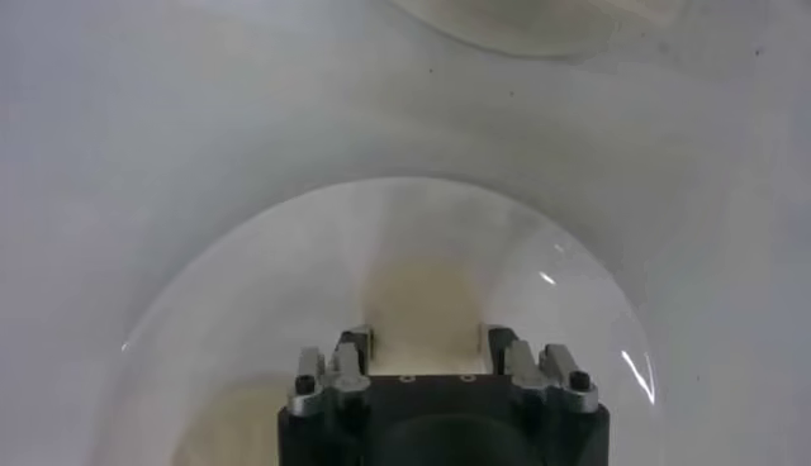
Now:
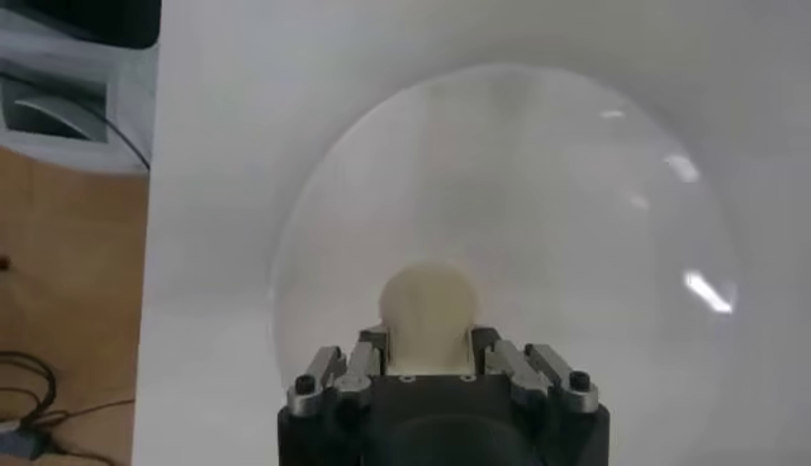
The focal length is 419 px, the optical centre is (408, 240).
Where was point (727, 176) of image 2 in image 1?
[664, 310]
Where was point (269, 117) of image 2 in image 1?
[122, 209]
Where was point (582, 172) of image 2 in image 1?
[501, 303]
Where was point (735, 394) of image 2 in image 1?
out of view
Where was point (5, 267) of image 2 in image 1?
out of view
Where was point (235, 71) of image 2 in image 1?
[82, 150]
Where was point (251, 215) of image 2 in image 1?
[87, 330]
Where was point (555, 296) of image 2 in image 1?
hidden
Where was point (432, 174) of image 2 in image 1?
[321, 295]
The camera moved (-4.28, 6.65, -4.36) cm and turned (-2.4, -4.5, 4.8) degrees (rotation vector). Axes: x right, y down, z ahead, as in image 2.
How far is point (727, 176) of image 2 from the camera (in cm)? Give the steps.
In image 1: (664, 310)
Lens distortion: small
Corrected for the turn = (664, 310) rotated by (2.4, 4.5, -4.8) degrees = (715, 271)
Shift in y = 271 - 176 = 95 px
Pixels from centre = 271 - 240 = 31 px
Depth = (focal length · move down - pixels from centre · move ahead) / shift = (419 · 6.65 - 31 · (-4.36)) / 95 = (2786.35 - (-135.16)) / 95 = 2921.51 / 95 = 30.8 cm
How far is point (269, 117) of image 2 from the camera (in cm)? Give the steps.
In image 1: (122, 209)
Lens distortion: small
Corrected for the turn = (122, 209) rotated by (2.4, 4.5, -4.8) degrees = (165, 215)
Shift in x = 165 - 269 = -104 px
Pixels from centre = 165 - 408 = -243 px
Depth = (focal length · move right - pixels from centre · move ahead) / shift = (419 · (-4.28) - (-243) · (-4.36)) / (-104) = (-1793.32 - 1059.48) / (-104) = -2852.8 / (-104) = 27.4 cm
